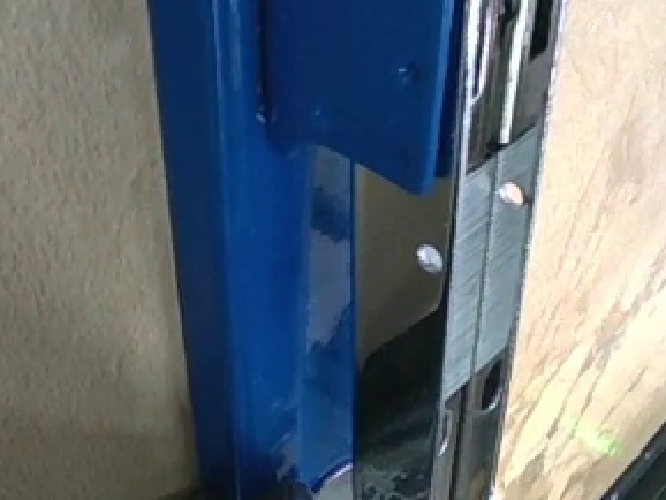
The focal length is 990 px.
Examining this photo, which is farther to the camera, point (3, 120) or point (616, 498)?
point (616, 498)

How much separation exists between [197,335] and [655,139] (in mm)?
142

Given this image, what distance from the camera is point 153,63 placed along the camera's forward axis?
0.101 metres

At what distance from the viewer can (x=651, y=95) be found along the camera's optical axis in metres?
0.213

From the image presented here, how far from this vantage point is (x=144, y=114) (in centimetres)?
10.3

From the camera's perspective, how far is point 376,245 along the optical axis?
11.9cm

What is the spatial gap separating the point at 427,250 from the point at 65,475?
0.052 m

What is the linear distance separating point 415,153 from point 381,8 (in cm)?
1.4

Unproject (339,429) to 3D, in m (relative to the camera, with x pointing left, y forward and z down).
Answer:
(-0.001, 0.139, 0.026)

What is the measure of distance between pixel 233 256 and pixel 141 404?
2.6cm

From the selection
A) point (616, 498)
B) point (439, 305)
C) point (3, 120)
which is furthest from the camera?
point (616, 498)

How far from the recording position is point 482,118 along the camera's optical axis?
0.103 metres

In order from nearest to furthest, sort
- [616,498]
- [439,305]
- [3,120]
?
1. [3,120]
2. [439,305]
3. [616,498]

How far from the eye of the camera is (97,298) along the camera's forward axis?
0.110 metres

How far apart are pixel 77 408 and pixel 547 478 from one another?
0.213 meters

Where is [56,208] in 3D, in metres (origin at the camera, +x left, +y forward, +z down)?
(0.028, 0.100, -0.004)

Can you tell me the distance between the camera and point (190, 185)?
4.27 inches

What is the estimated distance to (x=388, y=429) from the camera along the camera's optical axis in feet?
0.443

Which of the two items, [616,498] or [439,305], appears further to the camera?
[616,498]

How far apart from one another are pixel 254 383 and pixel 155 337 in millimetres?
14

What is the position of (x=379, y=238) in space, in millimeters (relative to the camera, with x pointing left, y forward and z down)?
(-5, 118, -1)

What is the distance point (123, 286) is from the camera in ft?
0.369
